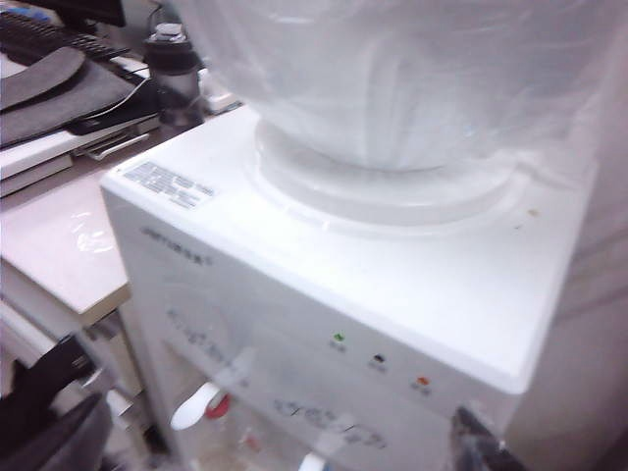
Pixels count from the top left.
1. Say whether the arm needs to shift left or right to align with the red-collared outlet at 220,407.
left
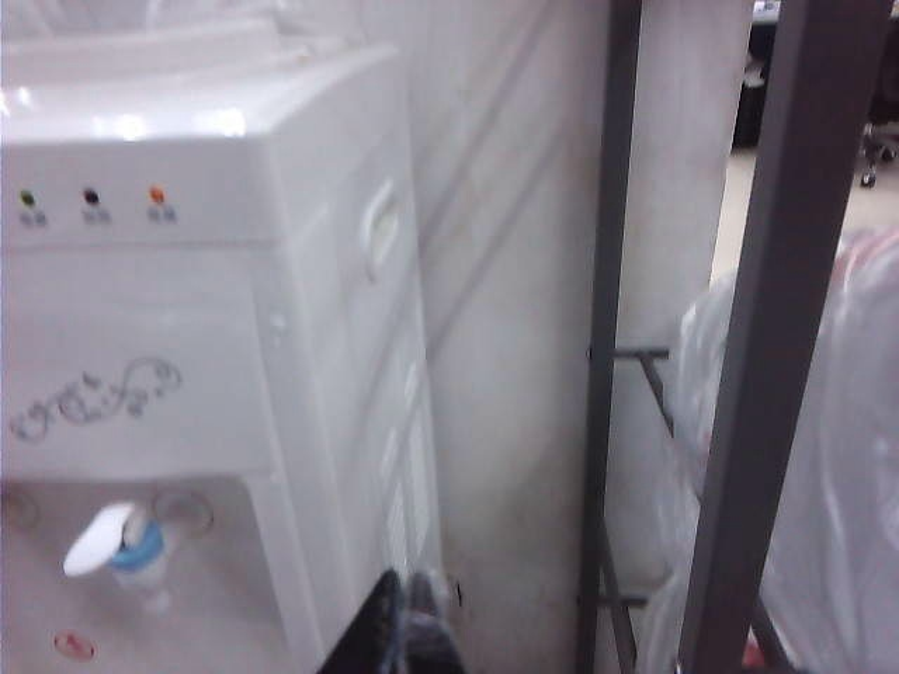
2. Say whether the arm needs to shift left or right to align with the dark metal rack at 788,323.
right
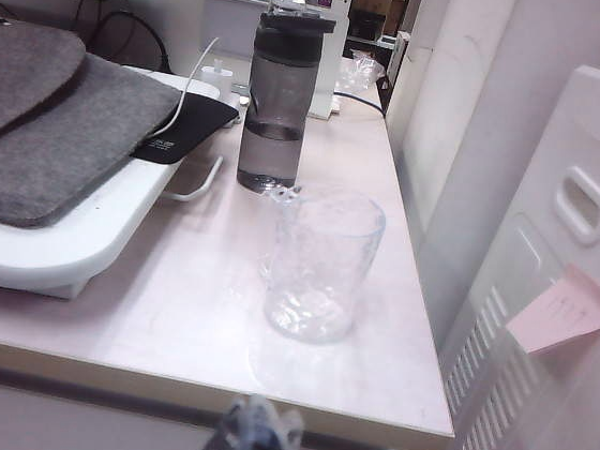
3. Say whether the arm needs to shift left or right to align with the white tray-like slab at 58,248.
left
